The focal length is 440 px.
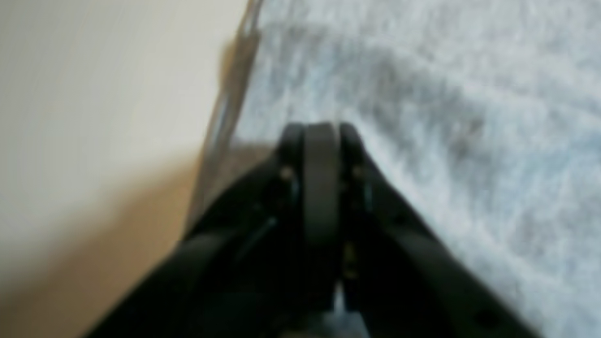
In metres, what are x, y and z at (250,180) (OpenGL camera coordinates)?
(-0.011, -0.003, -0.098)

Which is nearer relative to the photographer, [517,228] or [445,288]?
[445,288]

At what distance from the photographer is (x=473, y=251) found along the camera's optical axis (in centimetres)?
11.7

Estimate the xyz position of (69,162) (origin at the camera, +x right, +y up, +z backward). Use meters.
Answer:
(-0.067, 0.002, -0.131)

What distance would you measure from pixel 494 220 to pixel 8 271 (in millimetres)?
131

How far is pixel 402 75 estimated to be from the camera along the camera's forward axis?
0.463 ft

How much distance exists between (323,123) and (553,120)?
76 mm

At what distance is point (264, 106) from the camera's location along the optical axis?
138mm

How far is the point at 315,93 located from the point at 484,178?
0.057 metres

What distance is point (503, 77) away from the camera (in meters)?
0.146

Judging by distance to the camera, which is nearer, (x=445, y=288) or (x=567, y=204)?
(x=445, y=288)

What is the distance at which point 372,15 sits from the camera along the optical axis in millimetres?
159

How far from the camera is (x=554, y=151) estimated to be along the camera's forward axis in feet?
0.434

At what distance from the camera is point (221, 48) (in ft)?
0.496

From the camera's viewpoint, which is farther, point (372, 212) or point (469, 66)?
point (469, 66)

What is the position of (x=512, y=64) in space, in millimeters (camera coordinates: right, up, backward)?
(73, 36, -149)

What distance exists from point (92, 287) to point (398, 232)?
0.080 m

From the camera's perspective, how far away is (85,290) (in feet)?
0.373

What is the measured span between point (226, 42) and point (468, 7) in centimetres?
8.9

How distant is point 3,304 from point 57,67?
0.077 meters

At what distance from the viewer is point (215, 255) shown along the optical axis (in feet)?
0.250
